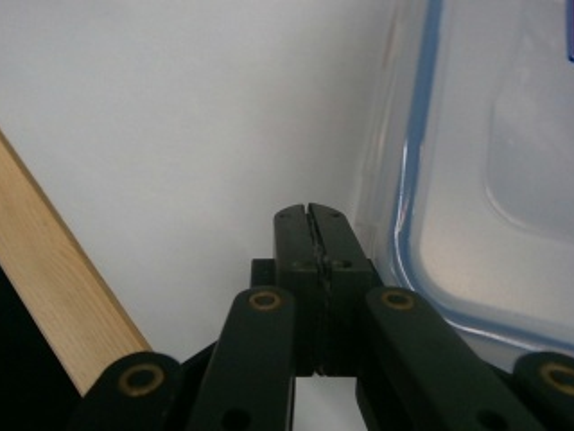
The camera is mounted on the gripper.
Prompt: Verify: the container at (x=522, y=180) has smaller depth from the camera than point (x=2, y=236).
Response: No

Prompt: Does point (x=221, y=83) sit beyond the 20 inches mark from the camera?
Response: No

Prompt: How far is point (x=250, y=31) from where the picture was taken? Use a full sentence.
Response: Point (x=250, y=31) appears at a camera distance of 7.4 inches.

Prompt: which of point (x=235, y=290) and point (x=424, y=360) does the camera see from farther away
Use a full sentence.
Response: Seen from the camera, of point (x=235, y=290) and point (x=424, y=360) the further one is point (x=235, y=290).

